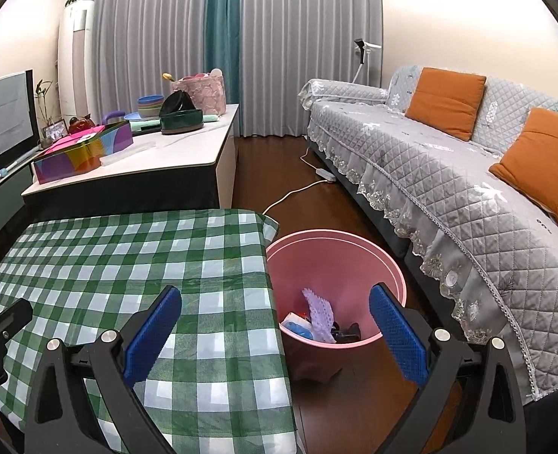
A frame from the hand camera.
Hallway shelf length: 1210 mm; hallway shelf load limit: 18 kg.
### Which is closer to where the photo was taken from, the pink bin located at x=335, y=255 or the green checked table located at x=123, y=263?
The green checked table

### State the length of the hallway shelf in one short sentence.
The hallway shelf is 1210 mm long.

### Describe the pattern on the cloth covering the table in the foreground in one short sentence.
The cloth has a green and white checked pattern.

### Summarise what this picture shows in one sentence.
A gripper with blue pads reaches into a living room with a cloth-covered table, a pink tub holding a few items, a cluttered counter, and a grey sofa with orange cushions.

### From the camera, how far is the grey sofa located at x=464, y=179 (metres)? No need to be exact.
Approximately 0.40 meters

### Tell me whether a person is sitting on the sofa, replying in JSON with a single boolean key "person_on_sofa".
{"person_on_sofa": false}

